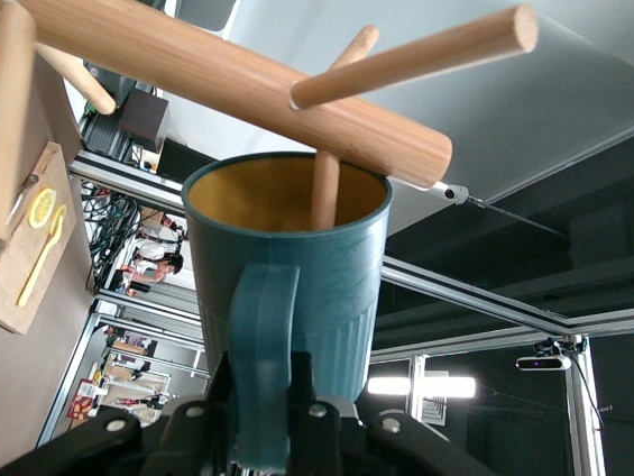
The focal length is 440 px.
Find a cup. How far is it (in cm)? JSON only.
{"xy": [312, 274], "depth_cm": 13.6}
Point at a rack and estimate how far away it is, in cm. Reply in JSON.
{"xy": [212, 61], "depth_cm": 14.5}
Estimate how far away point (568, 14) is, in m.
2.142
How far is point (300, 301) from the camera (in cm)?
14.1
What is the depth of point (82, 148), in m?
0.778
